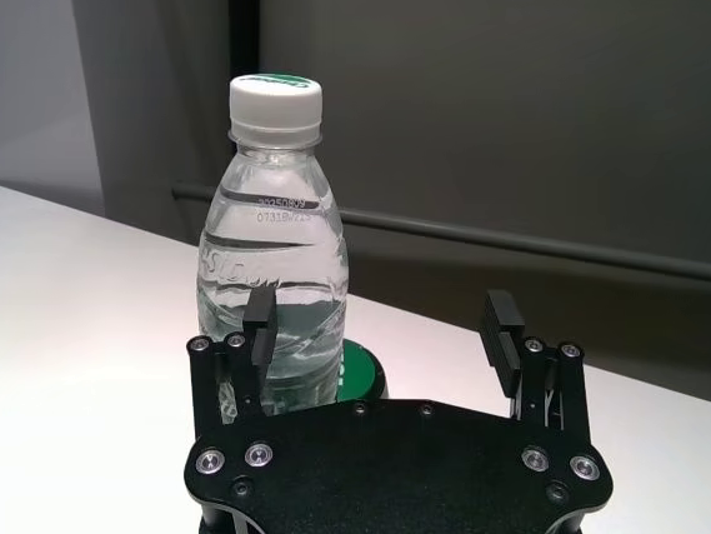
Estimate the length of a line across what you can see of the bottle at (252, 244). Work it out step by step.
Physical size ≈ 5.6 cm
Opposite edges: (199, 244), (345, 244)
Size in the image = 345 − 199 = 146 px
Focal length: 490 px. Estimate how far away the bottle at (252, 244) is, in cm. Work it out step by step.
Distance from the camera = focal length × physical size ÷ size in the image = 490 × 5.6 ÷ 146 = 18.8 cm
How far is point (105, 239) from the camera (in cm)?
50.3
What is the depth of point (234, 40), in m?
0.80
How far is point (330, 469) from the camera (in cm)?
10.0
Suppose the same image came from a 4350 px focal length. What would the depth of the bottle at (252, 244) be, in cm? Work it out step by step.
Distance from the camera = focal length × physical size ÷ size in the image = 4350 × 5.6 ÷ 146 = 166.8 cm
